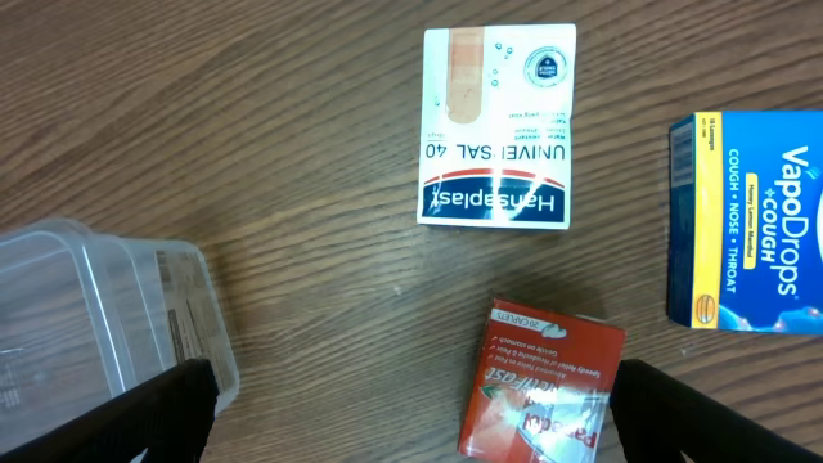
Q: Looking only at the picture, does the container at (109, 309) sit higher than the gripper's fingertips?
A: Yes
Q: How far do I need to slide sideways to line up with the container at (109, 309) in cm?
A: Left: 12.6cm
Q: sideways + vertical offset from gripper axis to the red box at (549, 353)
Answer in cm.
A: Right: 7.4cm; down: 7.9cm
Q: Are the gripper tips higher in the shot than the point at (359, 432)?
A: Yes
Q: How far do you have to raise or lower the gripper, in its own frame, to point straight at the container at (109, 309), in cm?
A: Down: 3.2cm
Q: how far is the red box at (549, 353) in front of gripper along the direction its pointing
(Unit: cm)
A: 10.1cm
